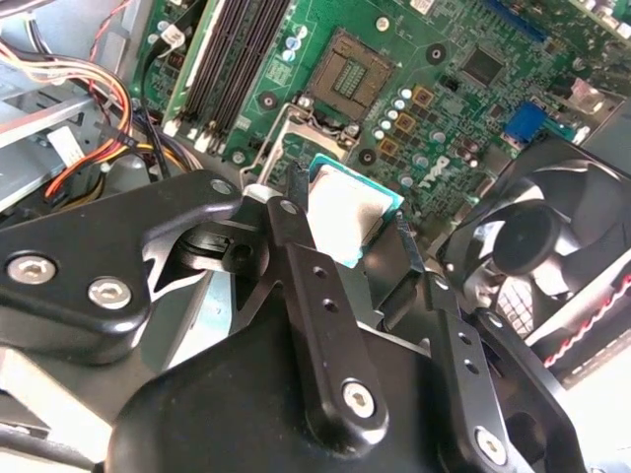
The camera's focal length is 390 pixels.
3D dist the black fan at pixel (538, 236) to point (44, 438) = 24 centimeters
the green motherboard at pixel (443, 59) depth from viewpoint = 23 centimeters
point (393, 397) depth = 8 centimeters
